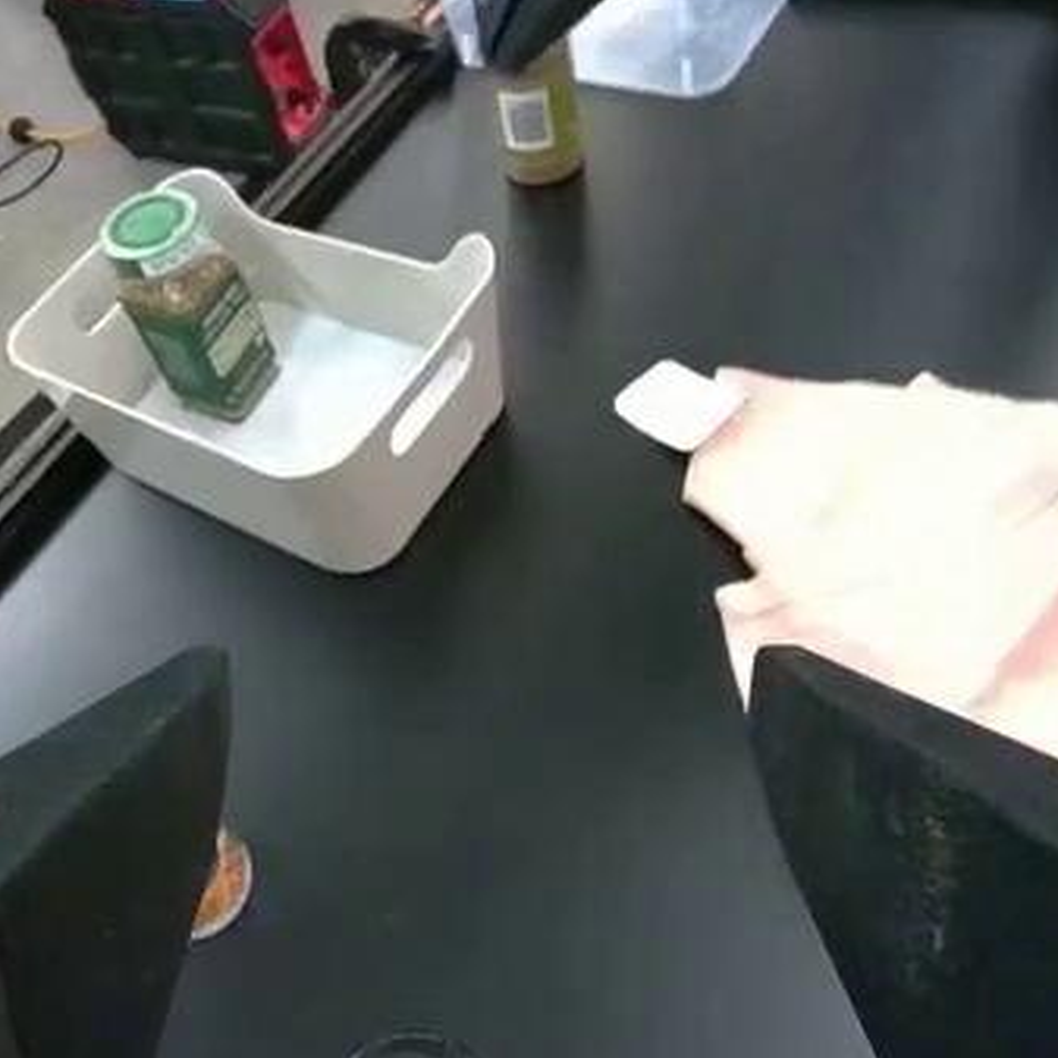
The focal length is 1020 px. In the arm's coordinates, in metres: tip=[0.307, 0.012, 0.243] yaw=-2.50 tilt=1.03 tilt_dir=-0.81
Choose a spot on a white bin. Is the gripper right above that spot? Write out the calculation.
White bin: pixel (324, 472)
Going straight down, the gripper lands: below the picture
Error right in the picture ≈ -0.074 m
Error up in the picture ≈ 0.186 m
Picture right, in the arm's axes = (cos(yaw), sin(yaw)) = (cos(-2.50), sin(-2.50)) = (-0.801, -0.598)
Picture up, in the arm's axes = (-sin(yaw), cos(yaw)) = (0.598, -0.801)
Move = error right · picture right + error up · picture up = -0.074 · (-0.801, -0.598) + 0.186 · (0.598, -0.801) = (0.171, -0.105) m
New position = tip + move = (0.307, 0.012) + (0.171, -0.105) = (0.478, -0.093) m
Distance to move = √(0.171² + (-0.105)²) = 0.201 m
Lined up (within 0.02 m)? 0.201 ≥ 0.02, so no
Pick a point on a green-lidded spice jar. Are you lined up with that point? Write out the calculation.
Green-lidded spice jar: pixel (186, 299)
Going straight down, the gripper lands: below the picture
Error right in the picture ≈ -0.140 m
Error up in the picture ≈ 0.292 m
Picture right, in the arm's axes = (cos(yaw), sin(yaw)) = (cos(-2.50), sin(-2.50)) = (-0.801, -0.598)
Picture up, in the arm's axes = (-sin(yaw), cos(yaw)) = (0.598, -0.801)
Move = error right · picture right + error up · picture up = -0.140 · (-0.801, -0.598) + 0.292 · (0.598, -0.801) = (0.287, -0.150) m
New position = tip + move = (0.307, 0.012) + (0.287, -0.150) = (0.594, -0.138) m
Distance to move = √(0.287² + (-0.150)²) = 0.324 m
Lined up (within 0.02 m)? 0.324 ≥ 0.02, so no
